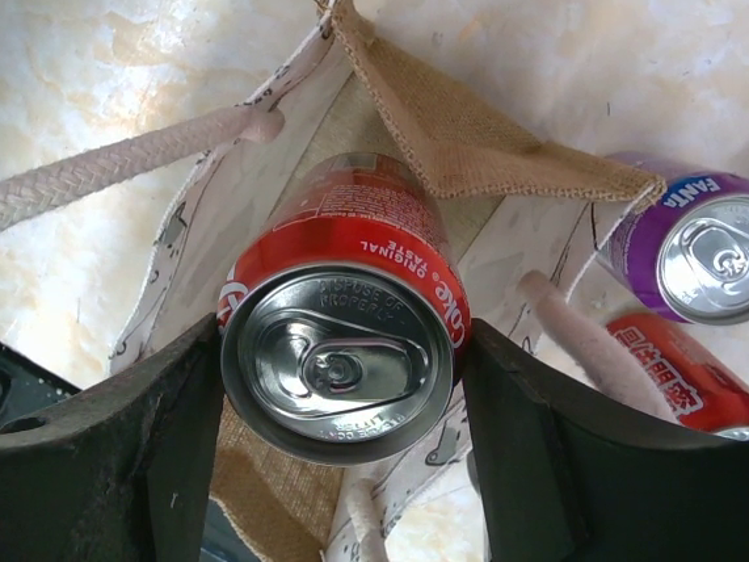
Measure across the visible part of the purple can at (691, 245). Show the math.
Actual size ~ 5.9 cm
Edge pixels: (691, 175), (691, 322)
Apparent size = 322 - 175 = 147 px
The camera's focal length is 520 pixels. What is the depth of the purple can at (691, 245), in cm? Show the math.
Distance from the camera = focal length * actual size / apparent size = 520 * 5.9 / 147 = 20.9 cm
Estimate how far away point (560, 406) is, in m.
0.083
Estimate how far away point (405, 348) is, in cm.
11.5
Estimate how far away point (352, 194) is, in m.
0.136
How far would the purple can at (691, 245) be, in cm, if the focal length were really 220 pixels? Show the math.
Distance from the camera = focal length * actual size / apparent size = 220 * 5.9 / 147 = 8.8 cm
